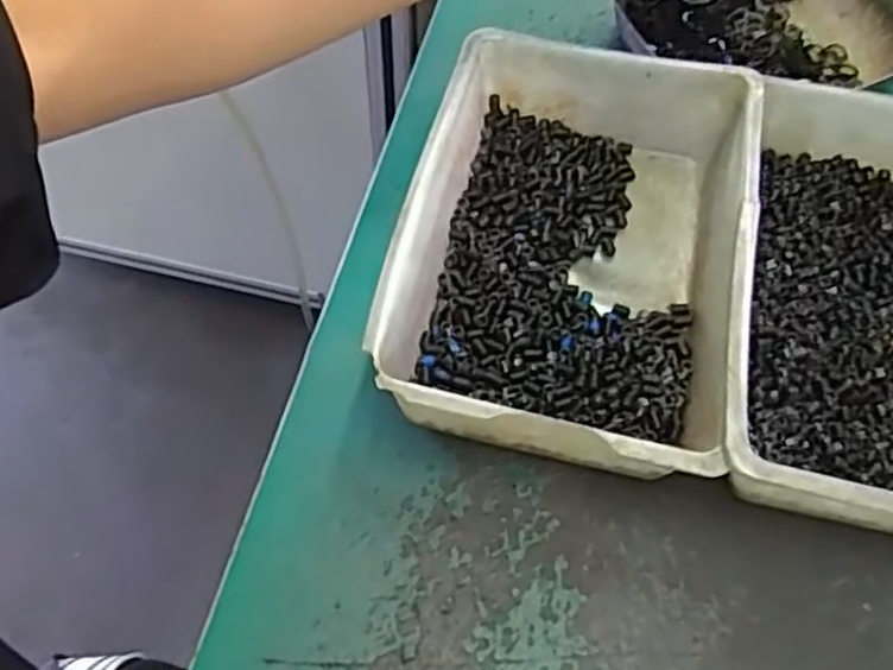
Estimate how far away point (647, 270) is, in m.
0.34
